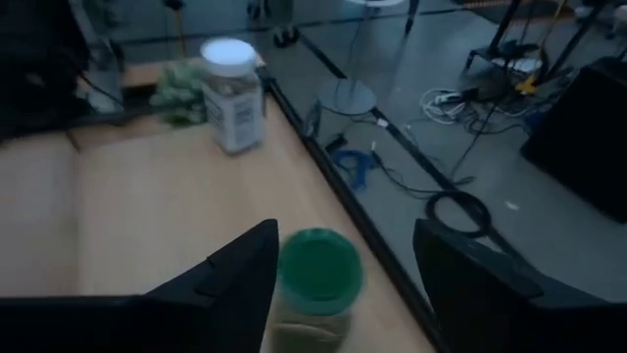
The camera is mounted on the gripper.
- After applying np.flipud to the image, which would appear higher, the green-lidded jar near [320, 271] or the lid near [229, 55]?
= the green-lidded jar
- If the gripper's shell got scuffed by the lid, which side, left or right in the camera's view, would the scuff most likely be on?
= left
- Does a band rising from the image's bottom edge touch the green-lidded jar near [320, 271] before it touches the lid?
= yes
